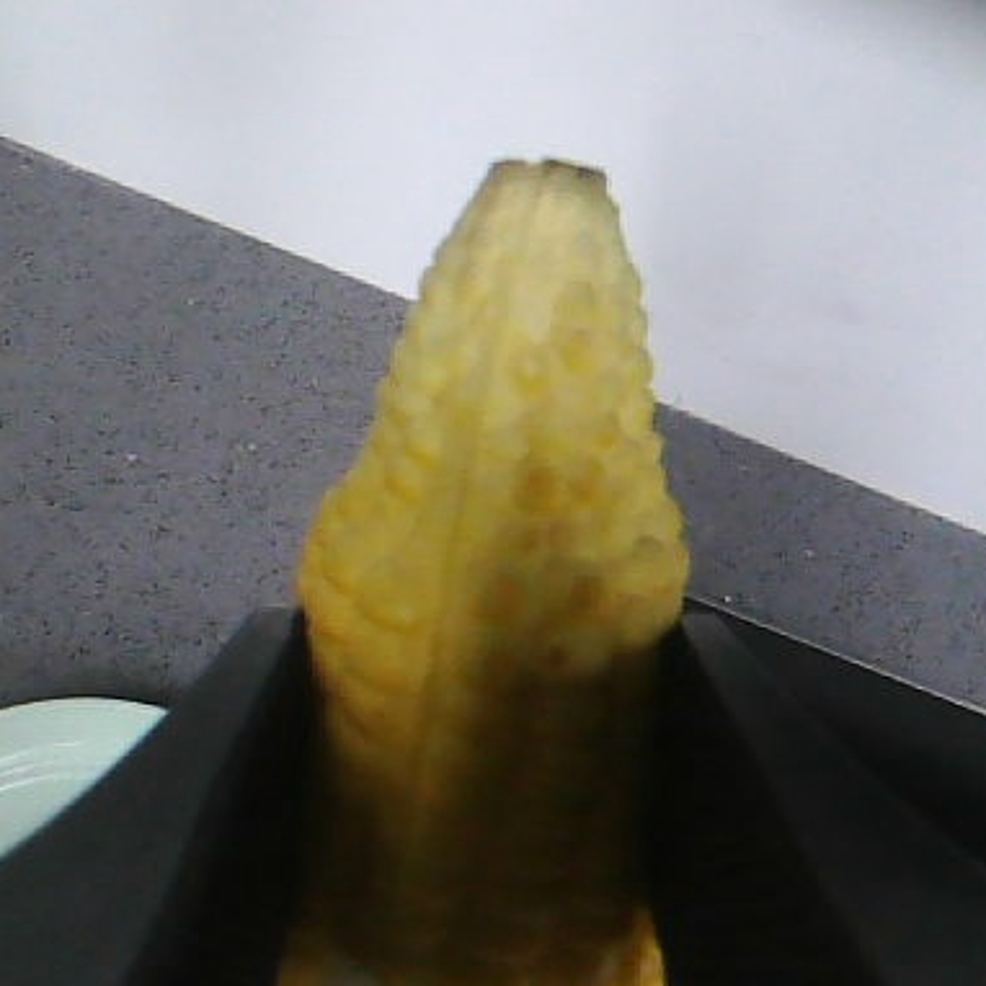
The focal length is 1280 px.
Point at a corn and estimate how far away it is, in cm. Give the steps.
Position in the image: (496, 558)
Opposite edges: (304, 600), (675, 615)
Span in the image = sqrt((675 - 304)^2 + (615 - 600)^2) = 371 px
Actual span: about 3.2 cm
Distance from the camera = focal length * actual span / span in the image = 1280 * 3.2 / 371 = 11.0 cm
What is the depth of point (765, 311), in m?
0.561
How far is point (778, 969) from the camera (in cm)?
8.0
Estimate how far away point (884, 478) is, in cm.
62.5
